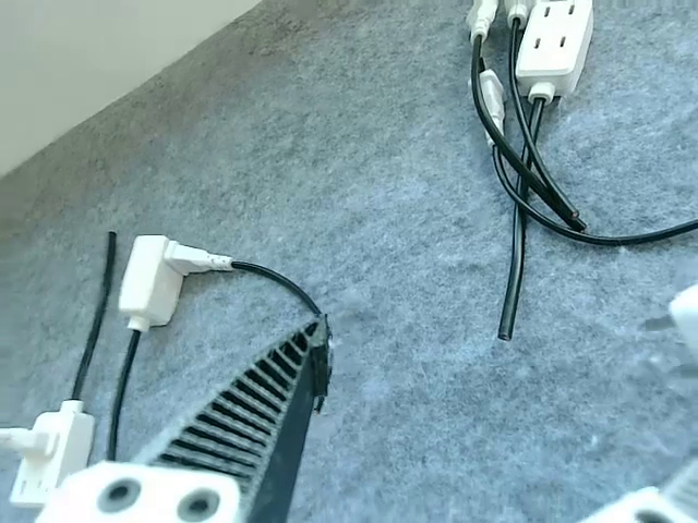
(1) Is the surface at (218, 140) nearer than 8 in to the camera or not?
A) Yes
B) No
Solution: B
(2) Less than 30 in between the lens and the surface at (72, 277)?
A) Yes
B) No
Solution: A
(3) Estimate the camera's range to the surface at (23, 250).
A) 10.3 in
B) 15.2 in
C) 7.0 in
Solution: B
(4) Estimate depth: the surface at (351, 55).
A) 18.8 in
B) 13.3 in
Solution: B
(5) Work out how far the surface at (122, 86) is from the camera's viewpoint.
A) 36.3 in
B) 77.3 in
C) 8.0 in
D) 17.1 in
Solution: D
